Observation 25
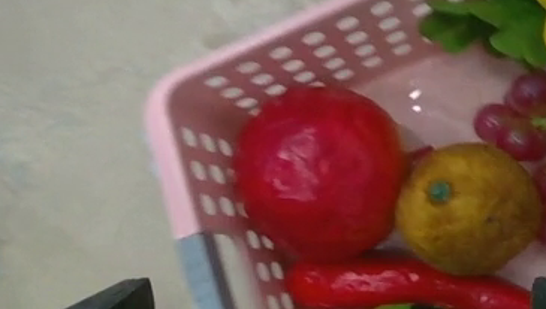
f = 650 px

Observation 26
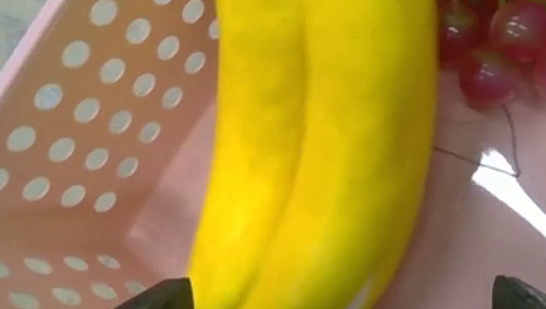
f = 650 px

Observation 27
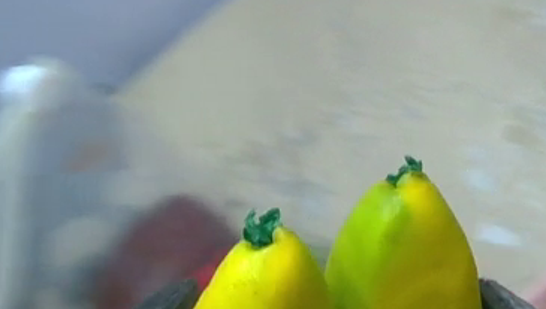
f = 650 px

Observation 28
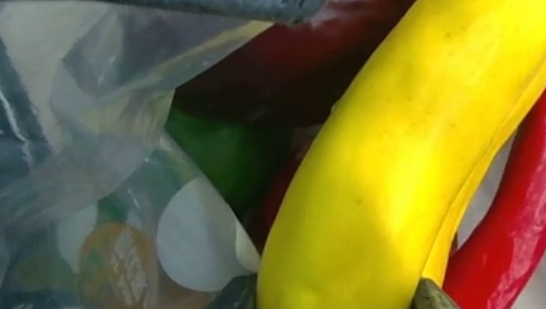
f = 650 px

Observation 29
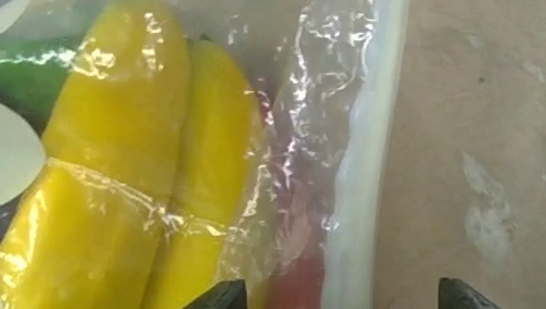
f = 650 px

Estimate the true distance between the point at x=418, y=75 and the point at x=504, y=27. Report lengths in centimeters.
It's about 3.3 cm.
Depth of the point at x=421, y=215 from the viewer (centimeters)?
Around 21.0 cm.
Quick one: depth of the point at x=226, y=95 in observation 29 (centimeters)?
About 19.3 cm from the camera.
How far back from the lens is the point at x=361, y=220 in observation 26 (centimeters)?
Depth: 15.1 cm.
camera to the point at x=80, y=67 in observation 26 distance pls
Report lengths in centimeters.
Approximately 20.0 cm.
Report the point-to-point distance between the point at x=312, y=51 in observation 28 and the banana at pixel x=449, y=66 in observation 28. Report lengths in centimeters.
Roughly 2.9 cm.
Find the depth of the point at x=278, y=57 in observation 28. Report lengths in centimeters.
The camera is 13.2 cm from the point at x=278, y=57 in observation 28.
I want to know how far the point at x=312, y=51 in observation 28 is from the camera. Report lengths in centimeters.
13.3 cm, roughly.
